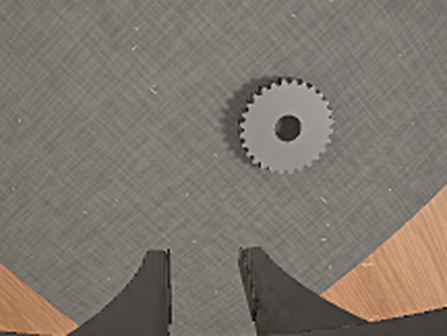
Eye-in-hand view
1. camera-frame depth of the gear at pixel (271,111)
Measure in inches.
Depth: 9.2 inches.
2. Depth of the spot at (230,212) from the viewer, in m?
Looks like 0.266 metres.
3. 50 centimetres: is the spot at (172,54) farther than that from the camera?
Nope.
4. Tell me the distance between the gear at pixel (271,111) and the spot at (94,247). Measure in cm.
Straight line: 13.9 centimetres.
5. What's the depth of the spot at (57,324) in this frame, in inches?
Roughly 11.5 inches.
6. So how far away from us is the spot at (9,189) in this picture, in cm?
24.7 centimetres or so.
